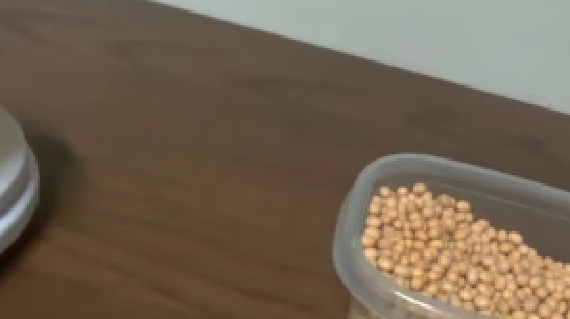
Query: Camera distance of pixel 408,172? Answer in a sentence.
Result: Pixel 408,172 lies at roughly 32.9 cm from the camera.
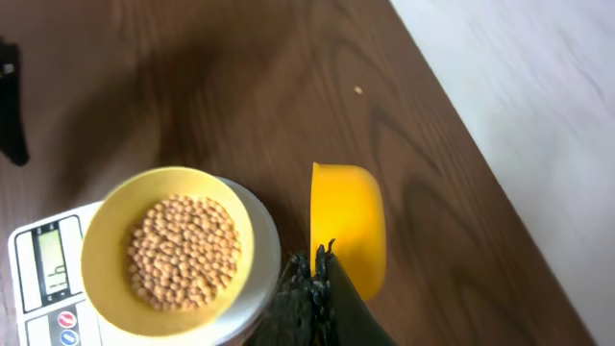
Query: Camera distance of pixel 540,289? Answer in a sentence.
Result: Pixel 540,289 lies at roughly 34.0 cm from the camera.
